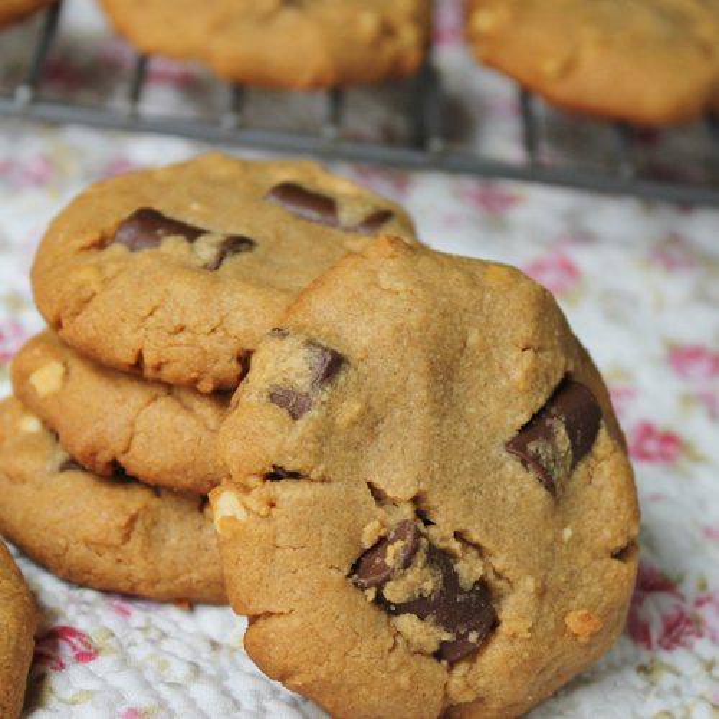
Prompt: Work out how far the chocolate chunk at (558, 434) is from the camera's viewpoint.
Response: Looks like 33.9 centimeters.

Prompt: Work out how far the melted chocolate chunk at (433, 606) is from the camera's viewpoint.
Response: Looks like 32.4 centimeters.

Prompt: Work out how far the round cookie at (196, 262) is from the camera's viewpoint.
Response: Looks like 34.8 centimeters.

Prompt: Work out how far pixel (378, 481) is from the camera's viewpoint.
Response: Looks like 32.4 centimeters.

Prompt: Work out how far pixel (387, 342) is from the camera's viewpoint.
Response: Looks like 33.0 centimeters.

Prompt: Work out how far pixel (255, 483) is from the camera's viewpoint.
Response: Looks like 32.0 centimeters.

